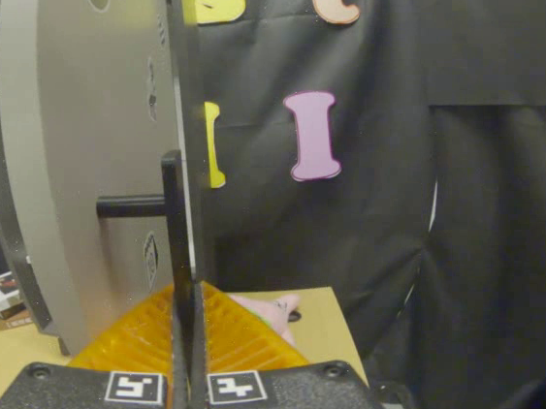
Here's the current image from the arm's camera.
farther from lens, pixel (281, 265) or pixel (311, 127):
Pixel (281, 265)
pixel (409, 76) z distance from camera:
35.9 inches
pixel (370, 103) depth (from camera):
37.0 inches
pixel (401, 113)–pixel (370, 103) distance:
4.7 inches
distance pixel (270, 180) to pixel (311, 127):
8.9 inches
